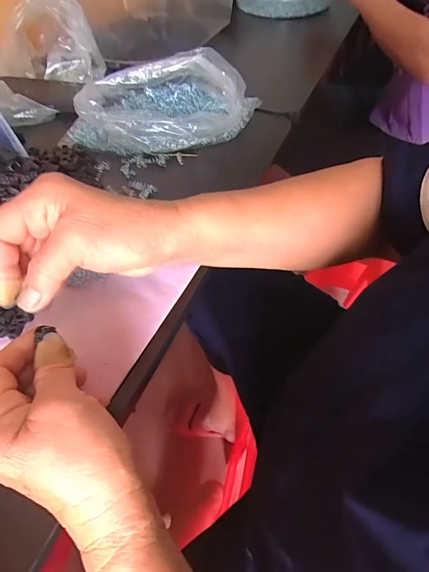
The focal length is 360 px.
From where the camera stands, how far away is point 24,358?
0.236m

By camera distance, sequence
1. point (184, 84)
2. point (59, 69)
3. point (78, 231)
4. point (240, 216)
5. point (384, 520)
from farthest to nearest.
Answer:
point (59, 69)
point (184, 84)
point (240, 216)
point (78, 231)
point (384, 520)

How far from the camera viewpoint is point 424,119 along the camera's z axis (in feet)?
2.293

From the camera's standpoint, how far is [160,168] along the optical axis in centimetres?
45.5

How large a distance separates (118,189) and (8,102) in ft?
0.732

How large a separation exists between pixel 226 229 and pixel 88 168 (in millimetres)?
251

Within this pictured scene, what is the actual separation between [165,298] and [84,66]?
18.30 inches

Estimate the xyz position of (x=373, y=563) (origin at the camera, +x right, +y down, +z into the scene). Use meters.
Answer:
(0.070, 0.122, 0.158)

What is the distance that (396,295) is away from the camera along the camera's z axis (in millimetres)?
232

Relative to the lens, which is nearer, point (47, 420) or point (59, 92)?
point (47, 420)

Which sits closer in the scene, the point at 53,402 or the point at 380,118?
the point at 53,402

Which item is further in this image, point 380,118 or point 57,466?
point 380,118

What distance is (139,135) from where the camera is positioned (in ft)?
1.441

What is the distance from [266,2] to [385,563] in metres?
0.901

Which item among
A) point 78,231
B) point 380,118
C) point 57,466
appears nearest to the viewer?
point 57,466

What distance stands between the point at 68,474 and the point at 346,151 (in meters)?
0.773

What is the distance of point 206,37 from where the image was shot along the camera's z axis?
73.9cm

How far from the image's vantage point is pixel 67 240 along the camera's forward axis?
0.216 m

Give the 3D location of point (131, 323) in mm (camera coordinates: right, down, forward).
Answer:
(-70, 32, 307)

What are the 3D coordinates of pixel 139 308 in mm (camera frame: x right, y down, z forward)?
(-65, 19, 315)

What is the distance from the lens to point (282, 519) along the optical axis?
234 millimetres

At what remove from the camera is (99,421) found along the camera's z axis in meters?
0.202

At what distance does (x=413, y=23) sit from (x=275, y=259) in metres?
0.545
